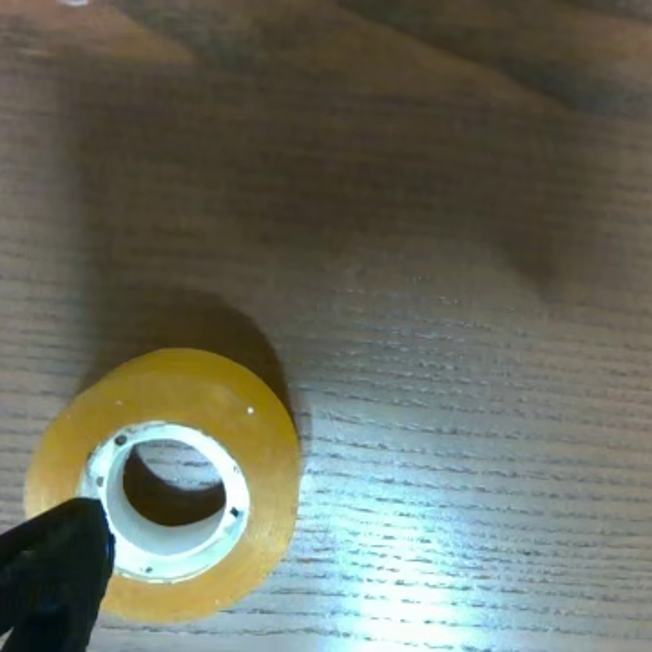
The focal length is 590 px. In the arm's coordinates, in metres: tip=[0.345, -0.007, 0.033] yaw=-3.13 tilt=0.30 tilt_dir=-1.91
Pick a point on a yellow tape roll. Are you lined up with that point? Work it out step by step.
Yellow tape roll: at (180, 392)
Where the gripper would land: (357, 435)
Gap right in the picture ≈ -0.036 m
Gap up in the picture ≈ 0.017 m
Picture right, in the arm's axes = (cos(yaw), sin(yaw)) = (cos(-3.13), sin(-3.13)) = (-1.000, -0.012)
Picture up, in the arm's axes = (-sin(yaw), cos(yaw)) = (0.012, -1.000)
Move = gap right × picture right + gap up × picture up = -0.036 × (-1.000, -0.012) + 0.017 × (0.012, -1.000) = (0.036, -0.017) m
Target = tip + move = (0.345, -0.007) + (0.036, -0.017) = (0.381, -0.024) m
Distance to move = √(0.036² + (-0.017)²) = 0.040 m
Lined up (within 0.02 m)? 0.040 ≥ 0.02, so no
